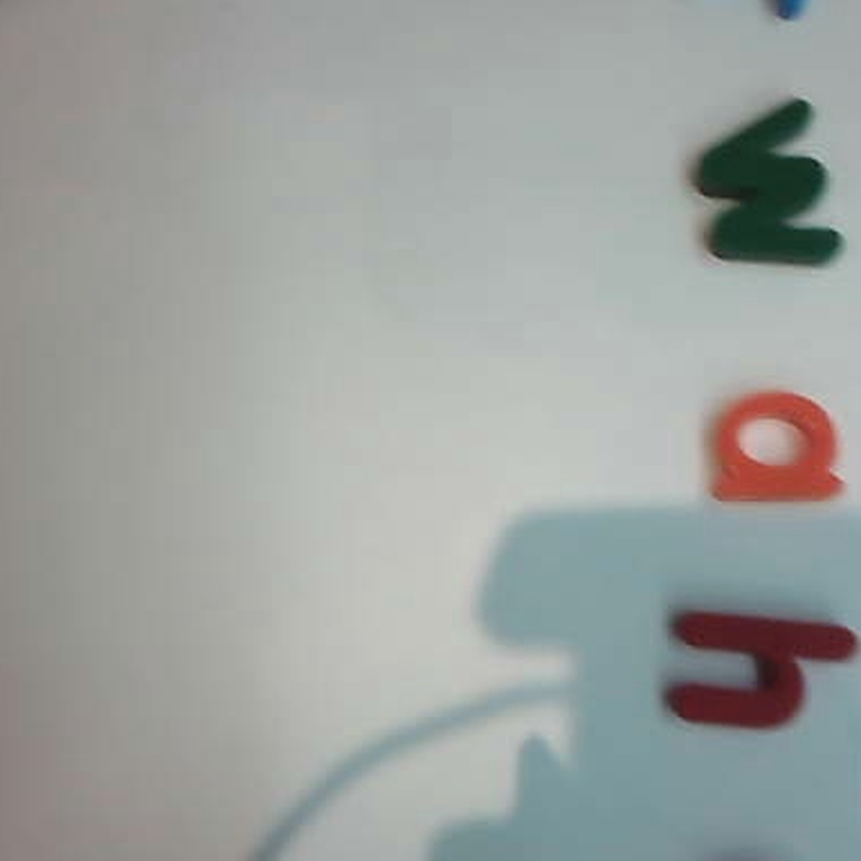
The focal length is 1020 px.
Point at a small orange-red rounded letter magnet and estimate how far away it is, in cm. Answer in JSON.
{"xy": [745, 479], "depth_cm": 19.4}
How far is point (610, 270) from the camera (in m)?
0.20
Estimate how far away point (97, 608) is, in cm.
20.6
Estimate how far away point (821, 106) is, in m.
0.20
